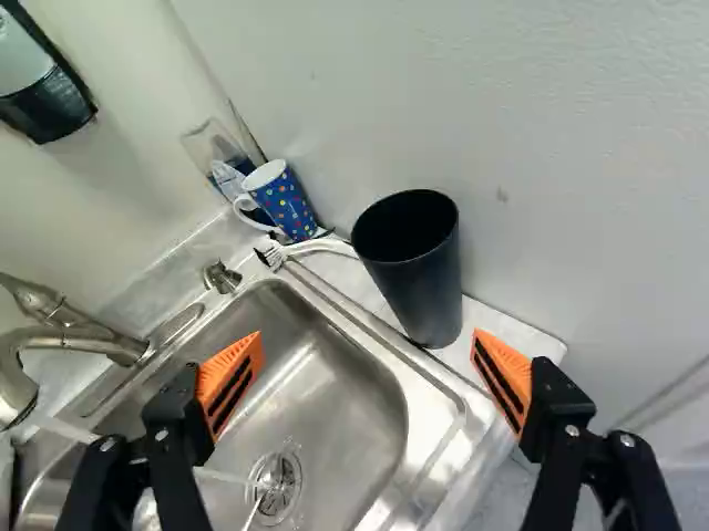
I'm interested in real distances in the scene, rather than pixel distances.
Please give distance of the point at <492, 365> from the point at <260, 425>.
Answer:
54.5cm
distance the point at <357, 133> and the point at <83, 482>
Answer:
30.3cm
how far away is the point at <492, 365> from the camera in this shot
Answer:
14.8cm
Where along the depth axis is the point at <83, 482>, counting from the camera?
Answer:
8.4cm
If you stretched a string from the point at <411, 385> straight to the point at <172, 360>, how long would it be?
Answer:
43.1cm
In this picture, how far from the camera is the point at <172, 360>?
Answer:
46.4cm
what depth is the point at <260, 425> at
Answer:
53.6cm
